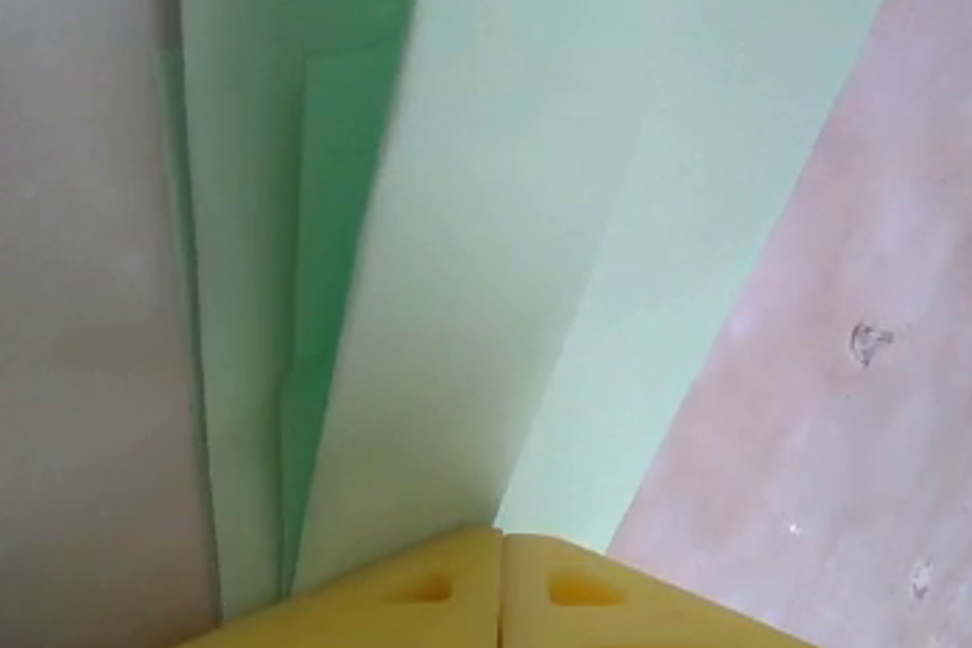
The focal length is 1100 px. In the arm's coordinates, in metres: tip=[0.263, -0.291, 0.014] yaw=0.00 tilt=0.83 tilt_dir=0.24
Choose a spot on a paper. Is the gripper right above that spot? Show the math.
Paper: at (540, 15)
Spot straight below the gripper: (476, 576)
Offset right in the image ≈ 0.007 m
Offset up in the image ≈ 0.048 m
Image right, in the arm's axes = (cos(yaw), sin(yaw)) = (cos(0.00), sin(0.00)) = (1.000, 0.000)
Image up, in the arm's axes = (-sin(yaw), cos(yaw)) = (0.000, 1.000)
Move = offset right * image right + offset up * image up = 0.007 * (1.000, 0.000) + 0.048 * (0.000, 1.000) = (0.007, 0.048) m
New position = tip + move = (0.263, -0.291) + (0.007, 0.048) = (0.270, -0.243) m
Length of the move = sqrt(0.007^2 + 0.048^2) = 0.049 m
Lined up (within 0.02 m)? 0.049 >= 0.02, so no
